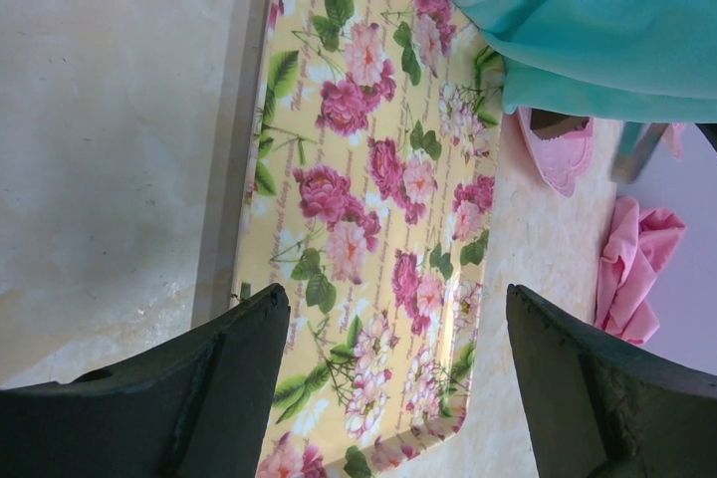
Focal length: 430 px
Need to know: does aligning with the floral tray at pixel <363, 228> require a leftward move of the jaws?
yes
How far does the hand have to reach forward to get level with the floral tray at pixel <363, 228>, in metres?
0.081 m
